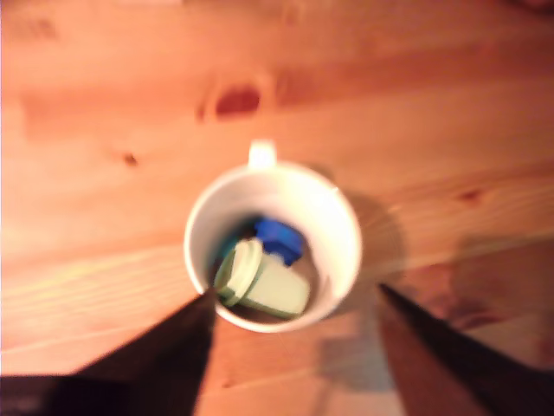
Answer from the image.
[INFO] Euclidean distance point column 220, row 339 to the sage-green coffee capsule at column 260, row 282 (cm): 6.2
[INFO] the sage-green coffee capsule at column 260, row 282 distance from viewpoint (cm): 20.4
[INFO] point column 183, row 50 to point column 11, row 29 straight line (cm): 13.8
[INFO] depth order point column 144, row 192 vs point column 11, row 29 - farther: point column 11, row 29
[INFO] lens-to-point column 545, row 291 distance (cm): 27.1
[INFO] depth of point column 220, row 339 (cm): 24.1
